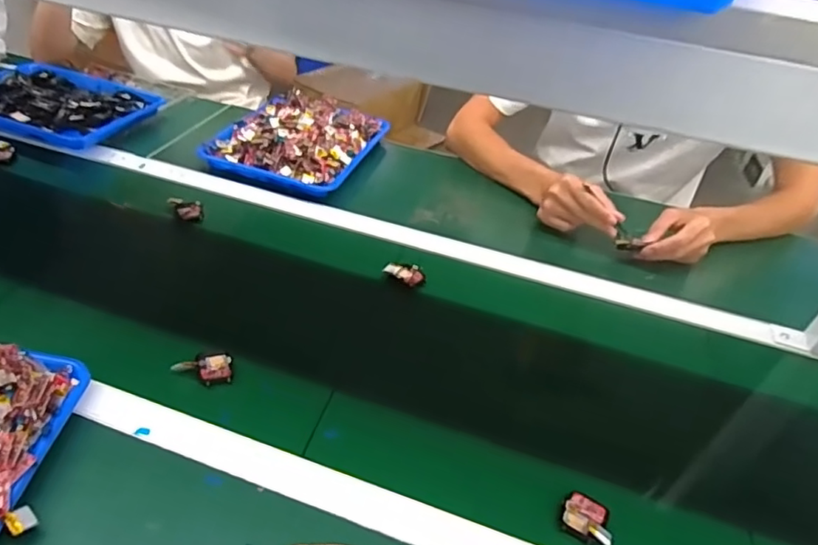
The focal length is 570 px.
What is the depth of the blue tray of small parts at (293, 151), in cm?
100.4
